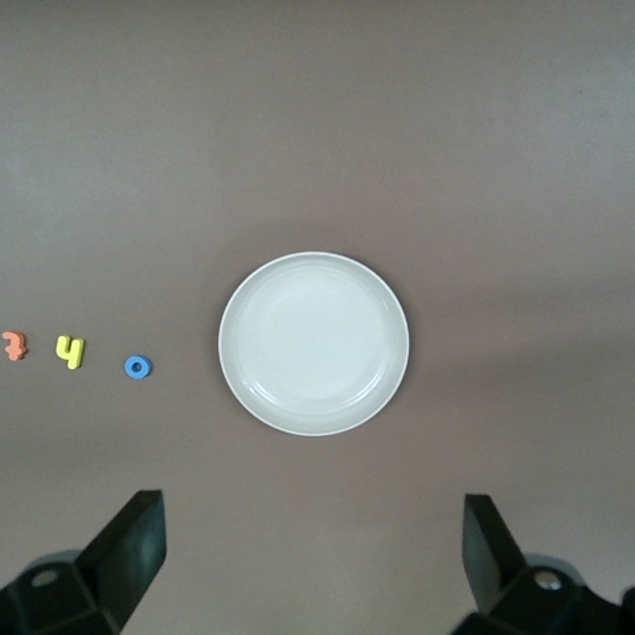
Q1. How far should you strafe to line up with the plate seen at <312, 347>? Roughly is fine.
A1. 0.03 meters left.

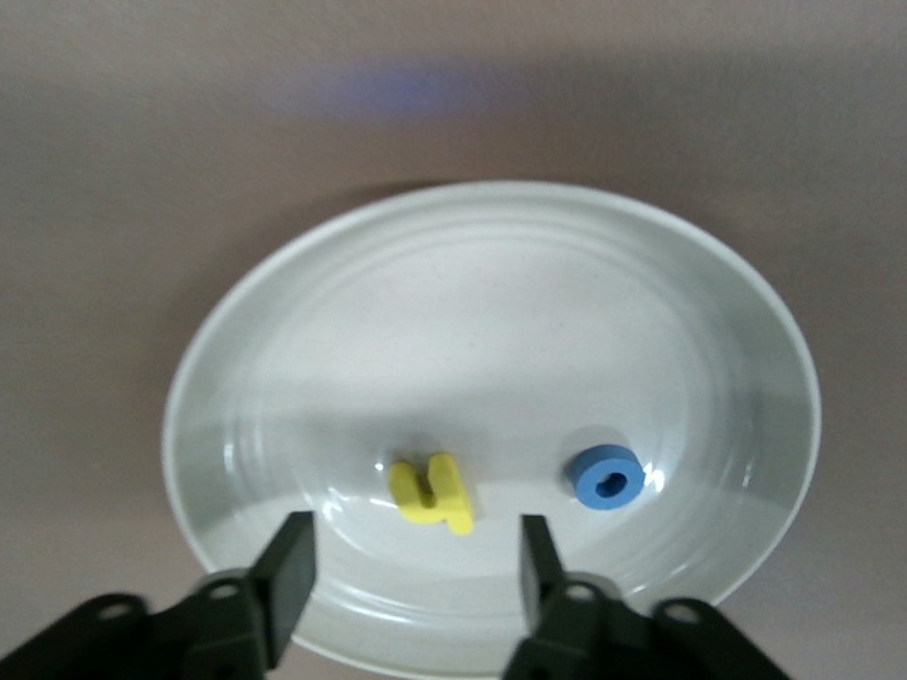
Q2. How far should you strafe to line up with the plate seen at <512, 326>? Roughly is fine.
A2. 0.03 meters right.

